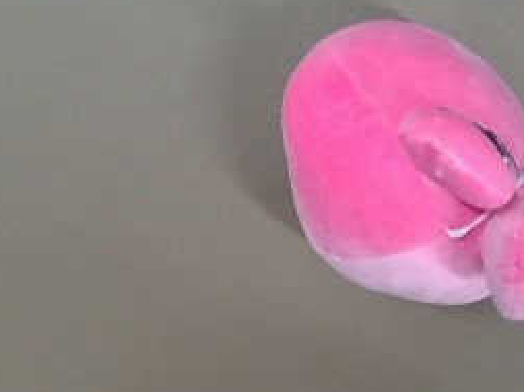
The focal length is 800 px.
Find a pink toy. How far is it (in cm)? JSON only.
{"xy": [419, 176], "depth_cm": 41.9}
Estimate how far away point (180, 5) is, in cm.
53.3
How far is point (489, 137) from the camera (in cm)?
41.0
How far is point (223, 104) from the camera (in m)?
0.552
